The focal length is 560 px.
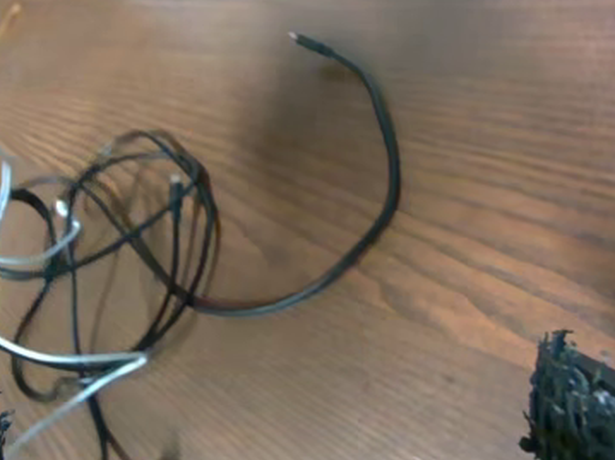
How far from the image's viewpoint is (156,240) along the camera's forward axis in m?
0.383

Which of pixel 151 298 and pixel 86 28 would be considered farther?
pixel 86 28

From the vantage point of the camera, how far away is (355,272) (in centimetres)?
29.0

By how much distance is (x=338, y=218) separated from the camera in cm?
31.0

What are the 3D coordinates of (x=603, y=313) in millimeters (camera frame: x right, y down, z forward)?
(112, 32, 227)

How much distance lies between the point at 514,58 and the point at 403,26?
79mm

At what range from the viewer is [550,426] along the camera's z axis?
0.290 feet

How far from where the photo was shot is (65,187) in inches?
18.94

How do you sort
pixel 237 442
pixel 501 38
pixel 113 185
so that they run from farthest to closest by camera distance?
pixel 113 185
pixel 501 38
pixel 237 442

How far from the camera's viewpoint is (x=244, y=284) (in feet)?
1.065

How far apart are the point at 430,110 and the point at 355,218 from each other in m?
0.071

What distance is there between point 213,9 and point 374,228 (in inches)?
11.37

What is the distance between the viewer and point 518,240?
25.5 centimetres

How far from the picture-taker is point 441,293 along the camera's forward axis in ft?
0.862

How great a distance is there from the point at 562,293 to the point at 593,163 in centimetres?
6.0

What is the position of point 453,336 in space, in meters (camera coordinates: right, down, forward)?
(0.062, 0.046, 0.252)

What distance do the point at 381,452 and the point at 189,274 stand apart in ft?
0.538

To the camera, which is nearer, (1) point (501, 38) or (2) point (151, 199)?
(1) point (501, 38)

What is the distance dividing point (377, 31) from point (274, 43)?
8.5 cm

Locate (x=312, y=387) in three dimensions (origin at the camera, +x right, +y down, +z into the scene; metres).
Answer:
(0.002, 0.077, 0.275)

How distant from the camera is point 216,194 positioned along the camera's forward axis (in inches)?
14.59

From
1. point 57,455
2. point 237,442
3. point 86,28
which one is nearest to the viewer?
point 237,442
